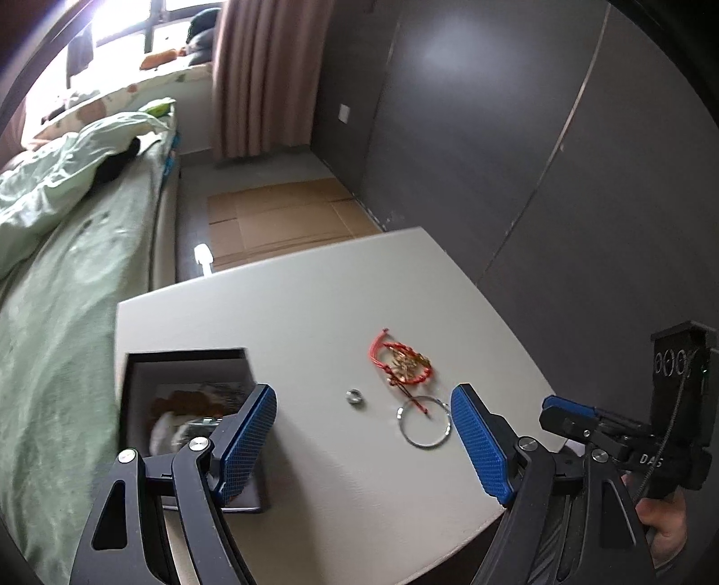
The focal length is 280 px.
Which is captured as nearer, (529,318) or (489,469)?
(489,469)

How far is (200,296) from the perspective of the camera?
0.874 feet

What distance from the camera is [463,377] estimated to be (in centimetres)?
26.8

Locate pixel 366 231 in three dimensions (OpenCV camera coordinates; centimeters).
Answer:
(2.0, -33.5, 110.8)

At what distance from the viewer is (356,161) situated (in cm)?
114.4

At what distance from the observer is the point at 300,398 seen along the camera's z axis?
0.229m

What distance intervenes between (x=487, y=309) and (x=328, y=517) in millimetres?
294

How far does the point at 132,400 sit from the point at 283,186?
4.286ft

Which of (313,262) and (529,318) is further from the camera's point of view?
(529,318)

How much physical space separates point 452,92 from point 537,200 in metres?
0.408

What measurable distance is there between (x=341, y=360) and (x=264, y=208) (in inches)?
41.81

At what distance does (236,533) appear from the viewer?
0.474 feet

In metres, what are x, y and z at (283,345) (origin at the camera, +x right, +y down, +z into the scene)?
(-0.074, 0.031, 0.255)

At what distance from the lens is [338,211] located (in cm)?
116.5

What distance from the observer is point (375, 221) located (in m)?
1.159

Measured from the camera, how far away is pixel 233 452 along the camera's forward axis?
6.9 centimetres

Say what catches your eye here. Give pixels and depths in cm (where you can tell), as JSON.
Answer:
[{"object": "green duvet", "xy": [68, 270]}, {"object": "thin silver bangle", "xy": [423, 421]}, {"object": "open black jewelry box", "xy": [189, 414], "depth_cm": 16.9}, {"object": "dark grey wardrobe wall", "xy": [539, 158], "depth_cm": 46.1}, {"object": "small silver ring", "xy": [354, 397]}, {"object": "white table", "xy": [315, 297], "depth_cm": 29.6}]

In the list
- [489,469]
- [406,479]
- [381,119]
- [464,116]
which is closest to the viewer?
[489,469]
